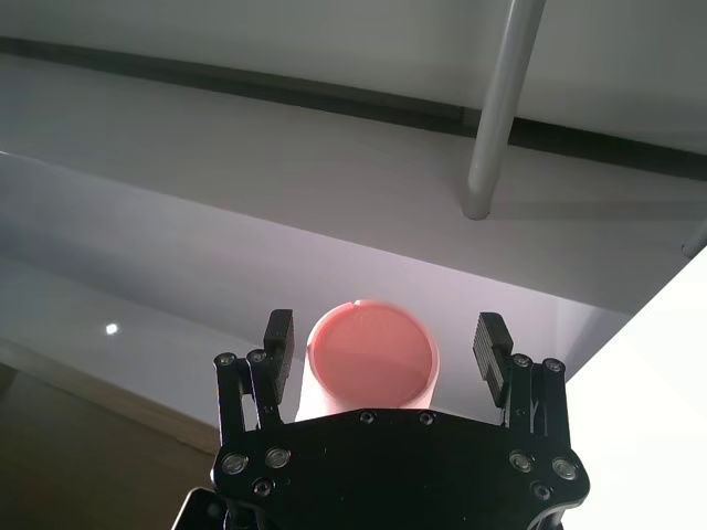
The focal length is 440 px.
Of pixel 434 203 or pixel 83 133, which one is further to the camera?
pixel 83 133

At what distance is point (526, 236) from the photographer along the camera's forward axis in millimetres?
729

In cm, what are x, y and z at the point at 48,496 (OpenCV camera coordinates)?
(-71.7, 52.7, 100.4)

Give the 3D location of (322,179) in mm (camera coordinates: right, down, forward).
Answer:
(-67, -177, 853)

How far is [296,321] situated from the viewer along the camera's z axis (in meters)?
1.012

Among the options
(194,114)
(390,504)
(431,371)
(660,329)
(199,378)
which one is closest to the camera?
(390,504)

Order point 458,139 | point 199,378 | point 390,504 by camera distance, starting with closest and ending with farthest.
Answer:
point 390,504 → point 458,139 → point 199,378

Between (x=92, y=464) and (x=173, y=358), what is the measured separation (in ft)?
0.988

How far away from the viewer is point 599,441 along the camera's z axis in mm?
535

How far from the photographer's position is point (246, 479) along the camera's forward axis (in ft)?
0.330

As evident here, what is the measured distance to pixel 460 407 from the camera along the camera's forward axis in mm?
1051

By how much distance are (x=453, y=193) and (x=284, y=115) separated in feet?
1.506

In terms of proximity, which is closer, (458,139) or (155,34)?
(458,139)

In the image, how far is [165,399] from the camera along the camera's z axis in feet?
3.564

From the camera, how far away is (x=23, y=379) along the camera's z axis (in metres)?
1.175

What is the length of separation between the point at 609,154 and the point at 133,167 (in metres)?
0.975

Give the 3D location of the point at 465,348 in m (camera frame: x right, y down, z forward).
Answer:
(0.212, 0.152, 0.842)

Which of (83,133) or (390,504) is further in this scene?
(83,133)

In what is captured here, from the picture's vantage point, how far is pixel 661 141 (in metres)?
0.792

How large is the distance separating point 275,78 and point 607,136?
770 mm

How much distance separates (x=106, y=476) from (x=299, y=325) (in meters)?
0.584

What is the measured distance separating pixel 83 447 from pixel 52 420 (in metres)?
0.130

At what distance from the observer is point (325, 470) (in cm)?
10.2
